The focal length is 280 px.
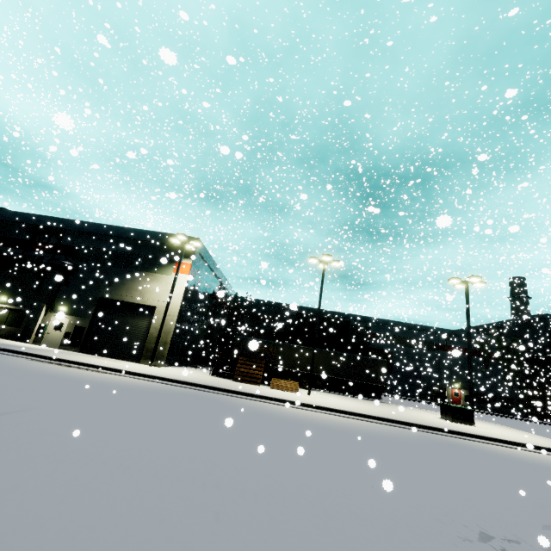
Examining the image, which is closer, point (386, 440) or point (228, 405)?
point (386, 440)

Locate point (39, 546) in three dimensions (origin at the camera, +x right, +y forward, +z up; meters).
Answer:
(-2.26, 2.64, -2.59)

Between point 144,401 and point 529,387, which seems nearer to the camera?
point 144,401

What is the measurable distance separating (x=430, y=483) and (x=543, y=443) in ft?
46.8

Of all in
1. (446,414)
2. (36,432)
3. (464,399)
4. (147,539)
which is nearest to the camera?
(147,539)

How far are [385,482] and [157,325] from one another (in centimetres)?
2104

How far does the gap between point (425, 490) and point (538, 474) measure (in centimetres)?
642

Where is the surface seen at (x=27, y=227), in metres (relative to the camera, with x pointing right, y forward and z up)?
(-22.61, 25.08, 4.35)

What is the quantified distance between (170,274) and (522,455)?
24.1 m

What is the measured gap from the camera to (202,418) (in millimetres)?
8570

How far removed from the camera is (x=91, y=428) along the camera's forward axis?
239 inches

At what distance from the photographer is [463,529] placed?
14.4ft

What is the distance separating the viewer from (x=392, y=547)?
359 cm

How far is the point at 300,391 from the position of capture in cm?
2088

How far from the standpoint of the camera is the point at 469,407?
1720 centimetres

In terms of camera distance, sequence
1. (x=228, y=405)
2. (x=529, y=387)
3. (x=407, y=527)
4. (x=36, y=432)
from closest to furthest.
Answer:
1. (x=407, y=527)
2. (x=36, y=432)
3. (x=228, y=405)
4. (x=529, y=387)

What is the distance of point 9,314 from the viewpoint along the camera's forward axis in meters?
22.8

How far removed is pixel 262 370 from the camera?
19.9 meters

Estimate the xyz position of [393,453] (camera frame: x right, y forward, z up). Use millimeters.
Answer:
(3619, 8422, -5435)

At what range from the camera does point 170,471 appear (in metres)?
4.65

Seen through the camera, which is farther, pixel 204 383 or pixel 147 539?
pixel 204 383

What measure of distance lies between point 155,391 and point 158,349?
1025 cm

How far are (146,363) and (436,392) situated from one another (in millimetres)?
39754
